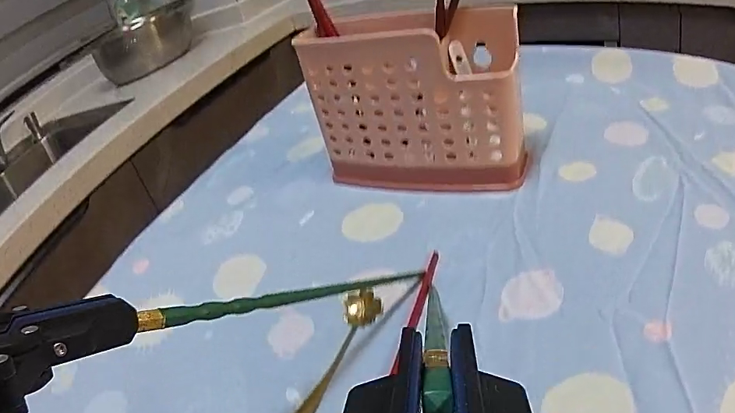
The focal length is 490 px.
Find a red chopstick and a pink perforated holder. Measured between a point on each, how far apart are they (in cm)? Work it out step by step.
Red chopstick: pixel (324, 26), depth: about 40.6 cm
Pink perforated holder: pixel (402, 124), depth: about 39.3 cm
Gap across the image: about 12.3 cm
Depth gap = 40.6 - 39.3 = 1.3 cm
Total distance = sqrt(gap across the image^2 + depth gap^2) = sqrt(12.3^2 + 1.3^2) = 12.4 cm
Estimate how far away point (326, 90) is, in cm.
39.9
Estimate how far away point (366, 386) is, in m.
0.096
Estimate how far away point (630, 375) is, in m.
0.252
